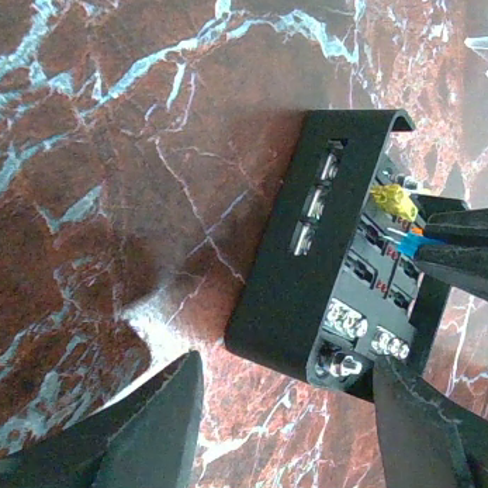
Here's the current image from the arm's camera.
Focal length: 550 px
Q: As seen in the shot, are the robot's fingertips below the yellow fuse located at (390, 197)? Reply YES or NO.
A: YES
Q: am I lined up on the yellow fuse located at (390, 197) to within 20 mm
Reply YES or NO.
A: NO
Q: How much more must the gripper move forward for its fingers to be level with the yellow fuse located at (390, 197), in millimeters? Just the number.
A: 53
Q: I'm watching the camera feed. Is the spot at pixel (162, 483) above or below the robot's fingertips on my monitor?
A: below
